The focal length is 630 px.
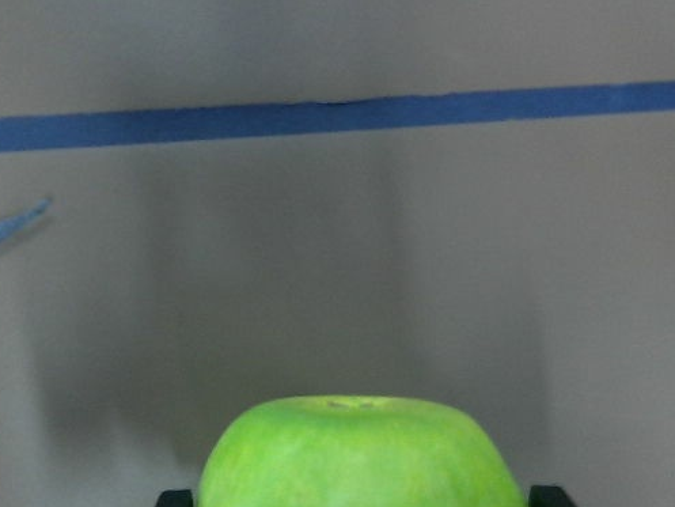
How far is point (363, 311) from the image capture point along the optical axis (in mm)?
196

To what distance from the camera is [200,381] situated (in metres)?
0.188

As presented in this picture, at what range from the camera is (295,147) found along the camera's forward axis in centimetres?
19.5

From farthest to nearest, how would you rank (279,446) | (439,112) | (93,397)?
(439,112), (93,397), (279,446)

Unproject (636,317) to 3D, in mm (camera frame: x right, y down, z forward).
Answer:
(98, 21, 212)

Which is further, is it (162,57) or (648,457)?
(648,457)

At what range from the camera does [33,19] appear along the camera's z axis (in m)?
0.183

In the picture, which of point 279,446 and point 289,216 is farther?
point 289,216

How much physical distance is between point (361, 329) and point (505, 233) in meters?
0.056

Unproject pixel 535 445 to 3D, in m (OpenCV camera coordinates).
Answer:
(0.064, 0.062, 0.204)

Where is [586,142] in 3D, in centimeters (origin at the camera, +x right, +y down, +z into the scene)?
(8.1, -3.6, 21.1)

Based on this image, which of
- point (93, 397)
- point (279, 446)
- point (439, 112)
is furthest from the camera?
point (439, 112)

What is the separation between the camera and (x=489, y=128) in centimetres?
20.6

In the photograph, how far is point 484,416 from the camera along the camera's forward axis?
0.202 m

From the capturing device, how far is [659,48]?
217mm

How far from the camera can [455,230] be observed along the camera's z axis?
0.202 metres

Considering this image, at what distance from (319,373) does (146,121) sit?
0.092 metres

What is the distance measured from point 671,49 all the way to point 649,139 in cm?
3.1

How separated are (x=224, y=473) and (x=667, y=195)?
6.62 inches

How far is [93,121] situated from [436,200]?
10.7 centimetres

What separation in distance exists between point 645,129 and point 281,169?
0.122 metres

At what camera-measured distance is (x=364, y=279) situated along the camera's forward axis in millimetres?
197

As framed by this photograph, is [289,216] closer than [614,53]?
Yes
